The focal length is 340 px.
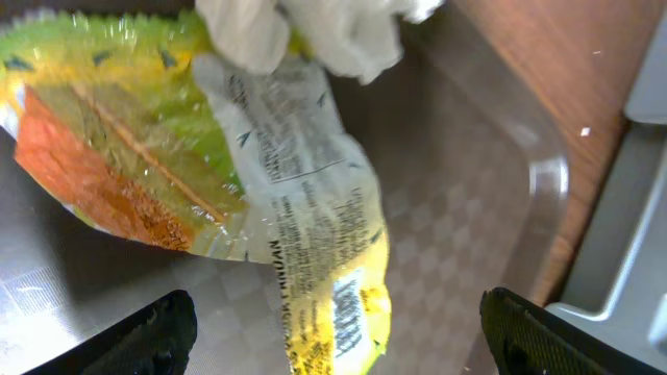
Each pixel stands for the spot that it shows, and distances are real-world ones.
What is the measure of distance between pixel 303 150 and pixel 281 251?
0.031m

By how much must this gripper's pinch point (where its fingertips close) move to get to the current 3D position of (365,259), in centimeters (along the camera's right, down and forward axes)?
(1.1, -0.9, 2.2)

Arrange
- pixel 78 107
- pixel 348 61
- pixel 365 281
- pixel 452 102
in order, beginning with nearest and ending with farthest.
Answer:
pixel 78 107, pixel 348 61, pixel 365 281, pixel 452 102

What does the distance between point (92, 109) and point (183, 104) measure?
0.019 meters

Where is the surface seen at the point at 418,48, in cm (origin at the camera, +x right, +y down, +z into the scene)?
(3.6, -6.1, 14.7)

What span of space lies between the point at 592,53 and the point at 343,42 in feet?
0.721

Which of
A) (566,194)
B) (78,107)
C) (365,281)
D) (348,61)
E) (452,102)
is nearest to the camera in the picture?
(78,107)

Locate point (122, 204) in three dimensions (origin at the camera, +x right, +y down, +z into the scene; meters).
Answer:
(-0.051, 0.004, 0.080)

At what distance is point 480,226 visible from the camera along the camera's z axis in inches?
7.58

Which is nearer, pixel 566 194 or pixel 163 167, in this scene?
pixel 163 167

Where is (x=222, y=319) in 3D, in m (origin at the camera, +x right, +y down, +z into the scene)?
(-0.042, 0.048, 0.124)

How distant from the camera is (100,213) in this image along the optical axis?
8.0 centimetres

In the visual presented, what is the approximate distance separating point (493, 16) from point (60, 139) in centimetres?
18.7

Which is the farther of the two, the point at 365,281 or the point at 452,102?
the point at 452,102

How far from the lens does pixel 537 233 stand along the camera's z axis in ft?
0.709

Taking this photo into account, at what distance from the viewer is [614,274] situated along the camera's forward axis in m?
0.228

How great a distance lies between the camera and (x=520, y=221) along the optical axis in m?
0.212

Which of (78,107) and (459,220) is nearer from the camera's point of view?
(78,107)

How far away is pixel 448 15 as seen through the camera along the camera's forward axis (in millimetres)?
150

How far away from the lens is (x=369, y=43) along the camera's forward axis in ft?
0.316

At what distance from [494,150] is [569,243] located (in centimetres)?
12.8

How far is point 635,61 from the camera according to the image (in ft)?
0.838

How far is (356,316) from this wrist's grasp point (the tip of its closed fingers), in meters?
0.025

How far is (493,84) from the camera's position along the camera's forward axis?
0.173 m

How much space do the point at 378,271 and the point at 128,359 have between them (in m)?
0.080

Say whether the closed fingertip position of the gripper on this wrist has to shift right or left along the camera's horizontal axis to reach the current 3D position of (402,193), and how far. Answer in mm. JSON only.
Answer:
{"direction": "right", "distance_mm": 32}

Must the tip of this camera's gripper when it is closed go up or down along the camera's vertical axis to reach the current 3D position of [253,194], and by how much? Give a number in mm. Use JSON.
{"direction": "up", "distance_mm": 32}
